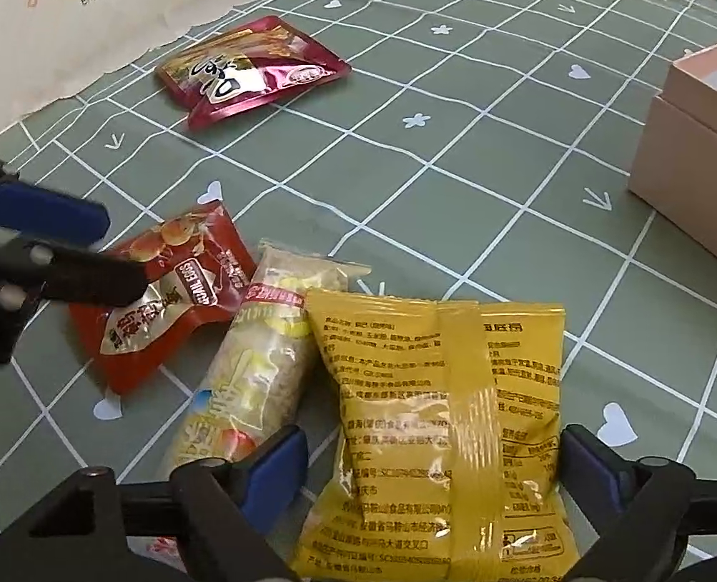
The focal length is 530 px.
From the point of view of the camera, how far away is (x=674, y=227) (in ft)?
0.67

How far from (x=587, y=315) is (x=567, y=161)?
8.9 centimetres

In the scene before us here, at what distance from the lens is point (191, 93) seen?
11.68 inches

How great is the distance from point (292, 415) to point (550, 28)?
1.022 feet

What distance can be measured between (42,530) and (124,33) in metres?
0.41

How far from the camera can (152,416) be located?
180mm

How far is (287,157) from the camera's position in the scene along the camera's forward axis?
25.8cm

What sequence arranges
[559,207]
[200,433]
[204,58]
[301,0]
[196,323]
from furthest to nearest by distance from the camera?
[301,0] → [204,58] → [559,207] → [196,323] → [200,433]

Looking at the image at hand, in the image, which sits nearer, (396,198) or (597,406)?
(597,406)

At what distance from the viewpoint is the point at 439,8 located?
35.5 cm

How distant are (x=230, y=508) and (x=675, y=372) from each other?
0.16 meters

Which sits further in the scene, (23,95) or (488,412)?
(23,95)

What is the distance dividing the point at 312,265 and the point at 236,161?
10.4cm

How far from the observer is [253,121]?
0.927 ft

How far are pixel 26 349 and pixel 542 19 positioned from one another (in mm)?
377

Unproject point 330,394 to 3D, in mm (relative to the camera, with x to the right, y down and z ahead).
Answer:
(-10, 34, 176)

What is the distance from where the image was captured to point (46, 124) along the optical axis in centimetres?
33.0

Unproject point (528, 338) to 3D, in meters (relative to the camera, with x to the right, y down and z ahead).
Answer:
(0.046, 0.013, 0.141)

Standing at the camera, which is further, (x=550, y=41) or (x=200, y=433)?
(x=550, y=41)

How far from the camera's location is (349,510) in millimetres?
118

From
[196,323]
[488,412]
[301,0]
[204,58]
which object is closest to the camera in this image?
[488,412]

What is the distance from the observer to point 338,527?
11.7 centimetres

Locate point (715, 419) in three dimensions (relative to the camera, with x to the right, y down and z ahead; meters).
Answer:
(0.122, 0.044, 0.150)
